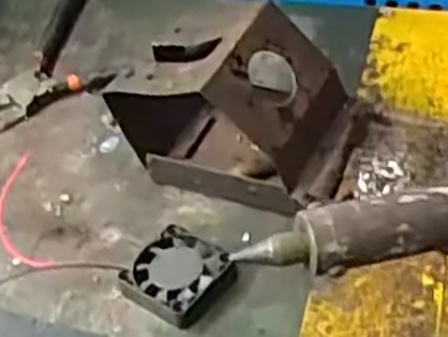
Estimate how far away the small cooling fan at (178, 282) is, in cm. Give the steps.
Endpoints: (211, 242), (148, 310)
True span ~ 4.2 cm
Span in pixels = sqrt((211 - 148)**2 + (310 - 242)**2) = 93 px
Focal length ~ 890 px
Depth = focal length * true span / span in pixels = 890 * 4.2 / 93 = 40.2 cm
